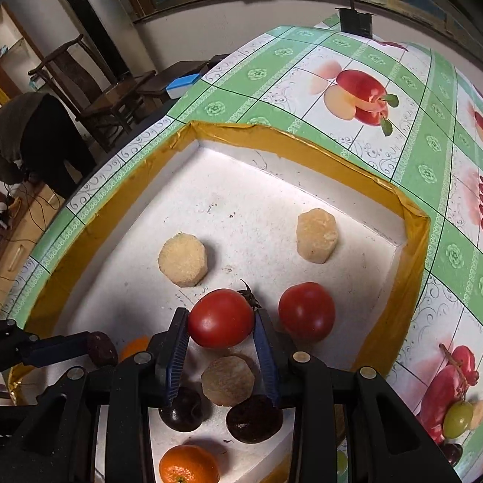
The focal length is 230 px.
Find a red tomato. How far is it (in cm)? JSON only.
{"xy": [221, 318], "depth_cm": 10.5}
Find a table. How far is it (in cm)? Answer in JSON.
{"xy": [288, 70], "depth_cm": 17.4}
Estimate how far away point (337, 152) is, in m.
0.159
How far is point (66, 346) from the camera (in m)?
0.121
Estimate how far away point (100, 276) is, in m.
0.165
